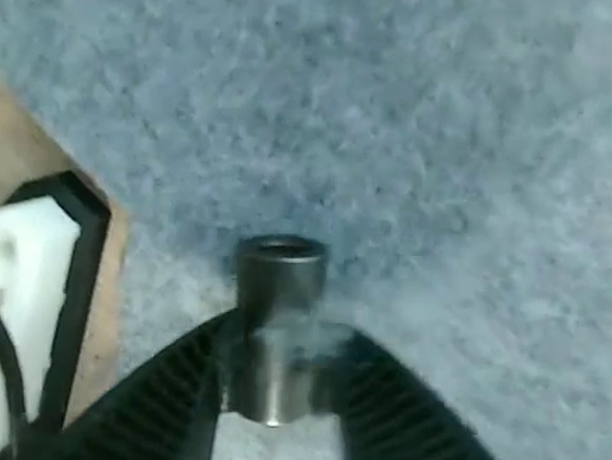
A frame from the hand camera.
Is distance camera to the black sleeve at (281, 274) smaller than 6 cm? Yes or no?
No
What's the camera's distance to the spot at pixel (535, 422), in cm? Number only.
13.2
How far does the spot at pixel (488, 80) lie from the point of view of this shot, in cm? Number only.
11.7
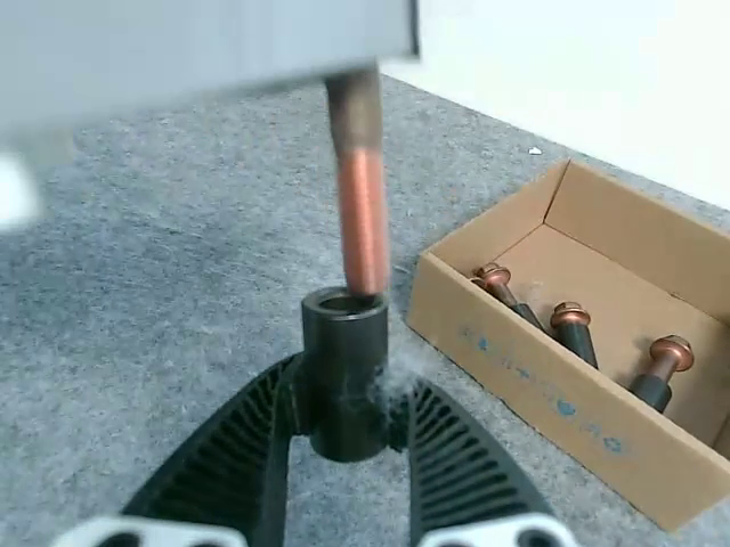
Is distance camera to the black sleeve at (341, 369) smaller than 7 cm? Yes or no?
No
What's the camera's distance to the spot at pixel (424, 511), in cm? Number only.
8.2
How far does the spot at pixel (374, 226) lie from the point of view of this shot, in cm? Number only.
10.0
